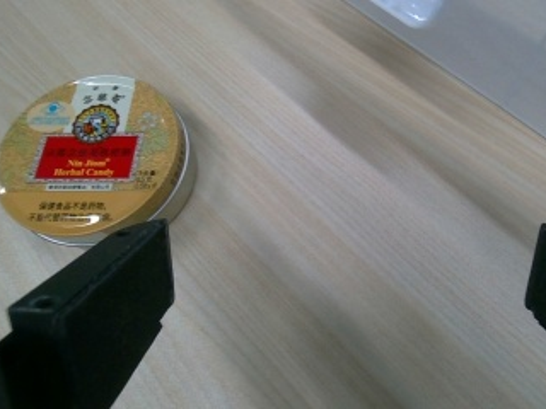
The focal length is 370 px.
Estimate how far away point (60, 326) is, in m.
0.053
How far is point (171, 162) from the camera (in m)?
0.136
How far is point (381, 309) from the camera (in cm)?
13.7
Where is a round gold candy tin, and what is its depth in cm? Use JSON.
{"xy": [98, 164], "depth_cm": 13.7}
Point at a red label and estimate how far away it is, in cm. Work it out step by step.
Position in the image: (72, 161)
Edges: (40, 157), (133, 157)
Size in pixels = 133 - 40 = 93 px
Actual size ≈ 3.6 cm
Depth = focal length × actual size / size in pixels = 370 × 3.6 / 93 = 14.3 cm
